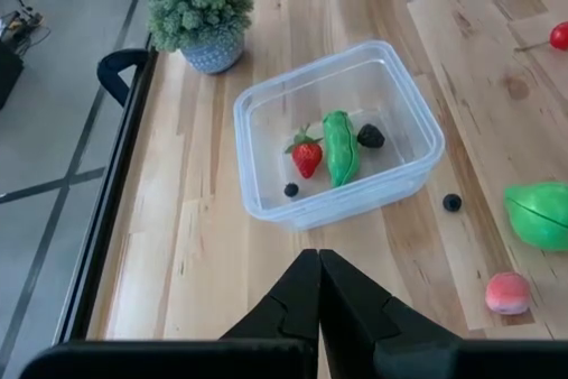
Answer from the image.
(1) How should the gripper move laterally to back off from the dark berry located at (371, 136): to the right or to the left?
Solution: left
(2) What camera-frame translation would place the green pod located at (338, 146) exactly where the dark berry located at (371, 136) is (left/right, up/down, forward/back)? In cm, please.
Solution: right: 3.3, up: 1.1, forward: 0.8
(3) How must the green pod located at (338, 146) translate in the camera frame (left/right, up/down, forward/back) to arrive where the tiny blue berry located at (292, 190) is? In cm, please.
Solution: left: 4.4, down: 4.2, forward: 1.6
(4) The spot occupied by the strawberry located at (306, 157) is where the dark berry located at (371, 136) needs to end up; what move in the camera's left/right, up/down and forward/back directions gets it there? In cm, please.
Solution: left: 6.4, down: 2.1, forward: 0.5
